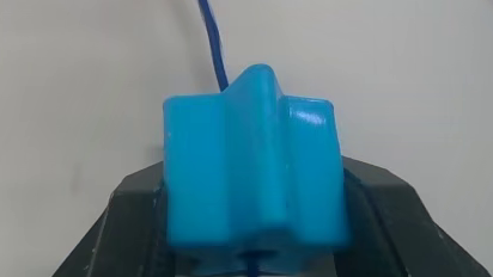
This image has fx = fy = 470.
Could a parallel gripper set to 8 centimetres close around the light blue block? Reply YES or NO.
YES
What's the camera's distance to the light blue block?
7.7 centimetres from the camera.
